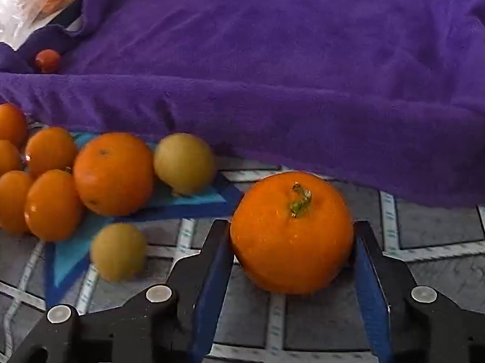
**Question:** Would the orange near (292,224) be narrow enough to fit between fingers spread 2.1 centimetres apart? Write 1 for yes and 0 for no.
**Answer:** 0

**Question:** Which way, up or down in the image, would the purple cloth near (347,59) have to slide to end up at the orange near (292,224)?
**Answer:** Down.

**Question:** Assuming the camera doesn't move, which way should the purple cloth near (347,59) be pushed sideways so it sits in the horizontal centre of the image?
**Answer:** Left.

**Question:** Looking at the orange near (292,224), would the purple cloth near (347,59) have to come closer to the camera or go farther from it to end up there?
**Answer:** Closer.

